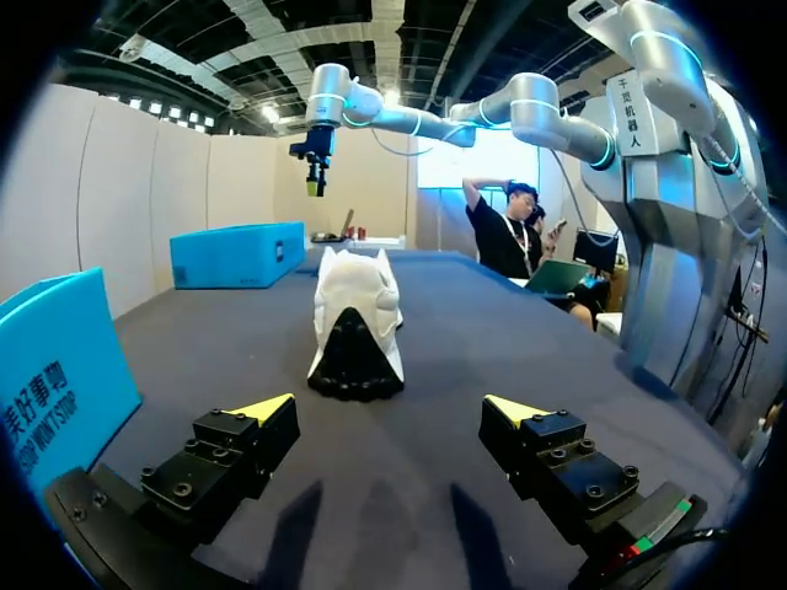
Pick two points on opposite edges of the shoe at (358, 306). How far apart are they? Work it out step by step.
Real size ≈ 12.6 cm
Edges: (355, 397), (361, 254)
Apparent size = √((361 − 355)² + (397 − 254)²) = 143 px
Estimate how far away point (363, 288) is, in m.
0.21
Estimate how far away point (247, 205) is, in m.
2.37
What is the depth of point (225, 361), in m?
0.26
